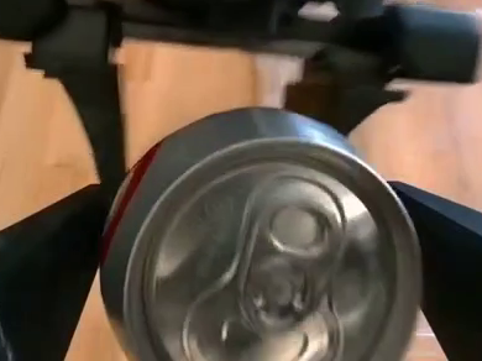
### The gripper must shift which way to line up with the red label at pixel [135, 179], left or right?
Left

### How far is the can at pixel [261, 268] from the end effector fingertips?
2.9 cm

